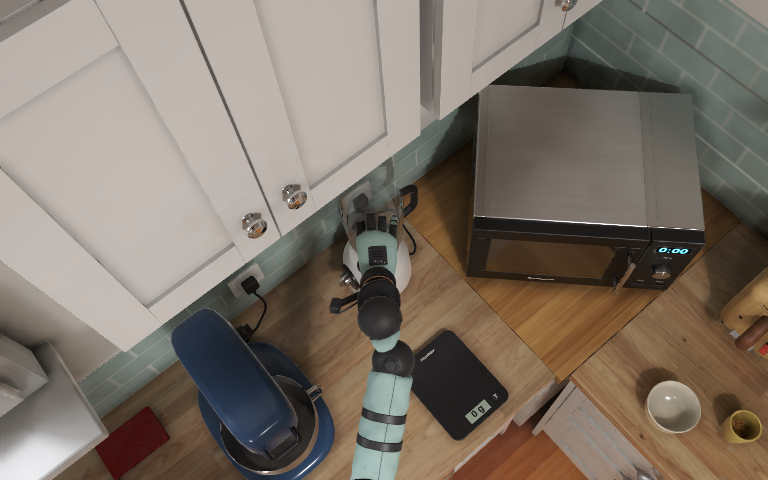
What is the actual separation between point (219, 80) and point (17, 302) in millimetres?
650

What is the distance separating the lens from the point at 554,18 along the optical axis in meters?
1.260

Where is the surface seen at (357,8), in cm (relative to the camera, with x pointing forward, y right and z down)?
(88.7, -3.3, -28.6)

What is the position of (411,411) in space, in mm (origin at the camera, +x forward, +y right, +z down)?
(1677, 64, 401)

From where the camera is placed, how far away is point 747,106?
159.1 cm

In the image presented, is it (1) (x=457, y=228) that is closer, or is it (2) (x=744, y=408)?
(2) (x=744, y=408)

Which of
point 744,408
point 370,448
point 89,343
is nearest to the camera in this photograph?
point 370,448

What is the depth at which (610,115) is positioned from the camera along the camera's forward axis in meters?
1.651

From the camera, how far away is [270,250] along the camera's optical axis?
1.669 m

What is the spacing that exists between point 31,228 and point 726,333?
1.544 meters

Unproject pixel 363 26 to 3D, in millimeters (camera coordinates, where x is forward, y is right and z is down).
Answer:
(921, -26, -274)

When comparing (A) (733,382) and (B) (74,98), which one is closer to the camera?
(B) (74,98)

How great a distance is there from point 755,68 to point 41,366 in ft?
5.044

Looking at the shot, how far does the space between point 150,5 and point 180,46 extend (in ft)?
0.215

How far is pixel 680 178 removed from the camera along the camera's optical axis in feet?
5.161

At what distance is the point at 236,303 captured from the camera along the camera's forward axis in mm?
1750

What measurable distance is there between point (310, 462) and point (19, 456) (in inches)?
23.83

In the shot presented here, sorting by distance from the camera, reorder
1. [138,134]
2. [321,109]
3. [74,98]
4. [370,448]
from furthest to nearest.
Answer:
[370,448]
[321,109]
[138,134]
[74,98]

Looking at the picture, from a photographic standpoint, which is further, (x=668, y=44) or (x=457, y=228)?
(x=457, y=228)

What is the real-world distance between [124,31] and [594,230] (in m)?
1.121

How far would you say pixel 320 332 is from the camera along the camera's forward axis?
1770mm

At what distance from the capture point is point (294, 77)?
0.902 metres

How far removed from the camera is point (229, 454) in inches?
57.85
